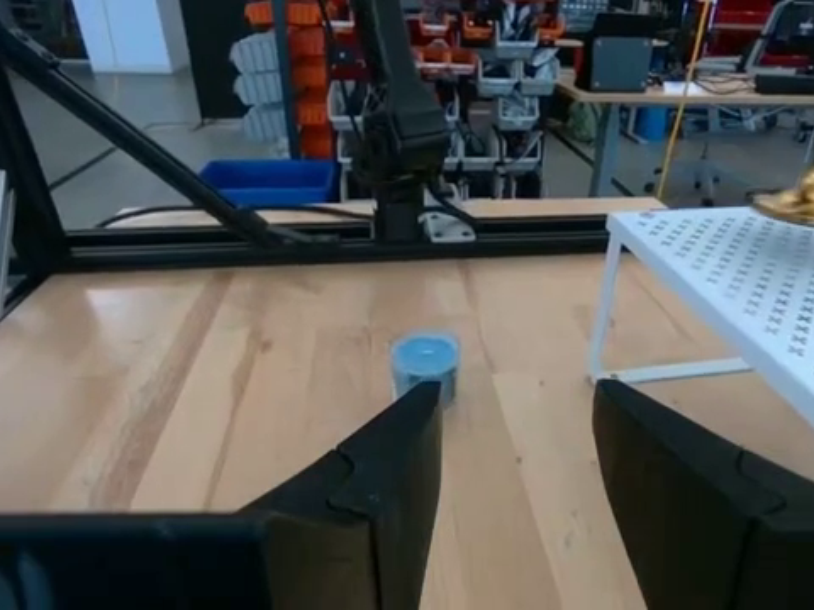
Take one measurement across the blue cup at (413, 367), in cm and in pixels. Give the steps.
Actual size ≈ 4.7 cm
Opposite edges: (390, 367), (457, 367)
Size in pixels = 457 − 390 = 67 px
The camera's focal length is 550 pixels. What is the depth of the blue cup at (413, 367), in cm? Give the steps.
Depth = focal length × actual size ÷ size in pixels = 550 × 4.7 ÷ 67 = 38.6 cm
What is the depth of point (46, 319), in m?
0.485
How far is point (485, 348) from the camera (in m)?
0.464
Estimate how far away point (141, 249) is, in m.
0.570
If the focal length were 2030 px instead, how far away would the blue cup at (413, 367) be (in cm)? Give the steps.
Depth = focal length × actual size ÷ size in pixels = 2030 × 4.7 ÷ 67 = 142.4 cm
